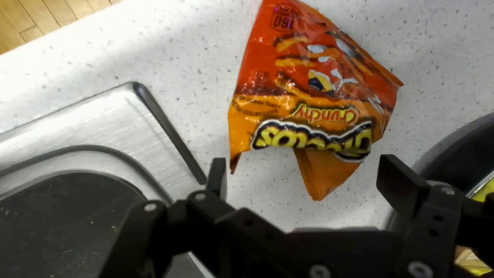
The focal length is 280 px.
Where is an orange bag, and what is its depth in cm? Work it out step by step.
Position in the image: (314, 97)
Edges: (238, 77), (385, 127)
Size in the image = √((385 - 238)² + (127 - 77)²) = 155 px
Real size ≈ 9.0 cm
Depth = focal length × real size / size in the image = 280 × 9.0 / 155 = 16.3 cm
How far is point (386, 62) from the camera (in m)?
0.21
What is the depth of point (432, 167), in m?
0.25
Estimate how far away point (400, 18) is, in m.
0.20
